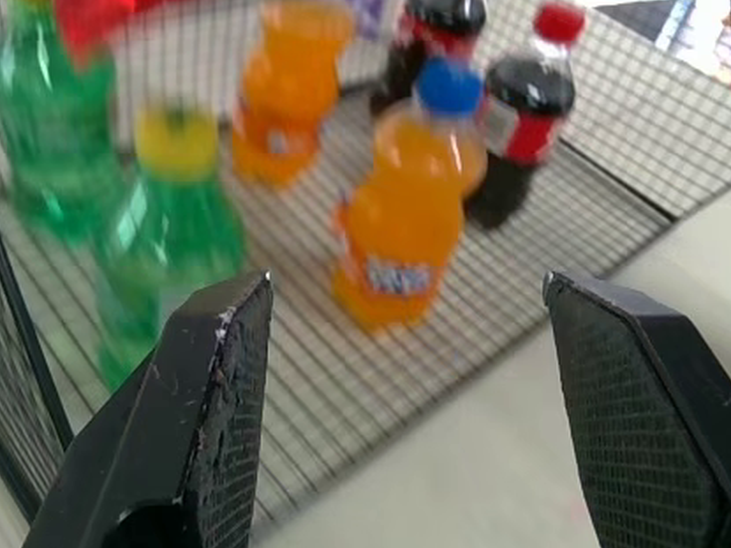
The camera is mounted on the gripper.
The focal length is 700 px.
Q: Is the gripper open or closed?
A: The gripper is open, with a wide gap between its two fingers.
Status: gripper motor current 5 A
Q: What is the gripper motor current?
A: The gripper motor current is 5 A.
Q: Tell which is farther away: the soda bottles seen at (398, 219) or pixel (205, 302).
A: soda bottles seen at (398, 219)
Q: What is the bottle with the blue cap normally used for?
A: It is normally used for holding a drink.
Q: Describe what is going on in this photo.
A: Several plastic drink bottles stand on a wire mesh surface, some green, some orange and some dark with red labels. Two black gripper fingers reach in from the bottom of the picture. The image is rather blurry, and a pale surface shows at the lower right.
